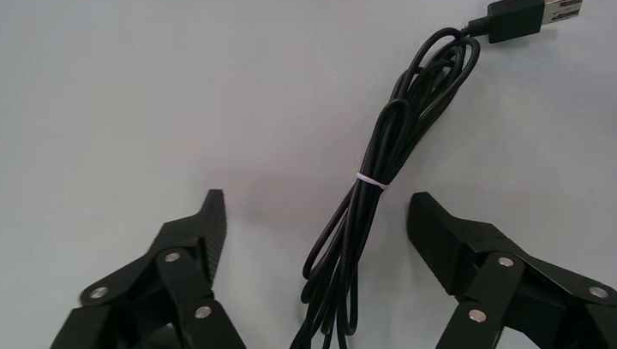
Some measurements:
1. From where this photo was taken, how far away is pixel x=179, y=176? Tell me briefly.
Approximately 181 millimeters.
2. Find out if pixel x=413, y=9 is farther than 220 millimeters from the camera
nope
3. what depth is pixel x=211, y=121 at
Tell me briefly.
178 millimeters from the camera.
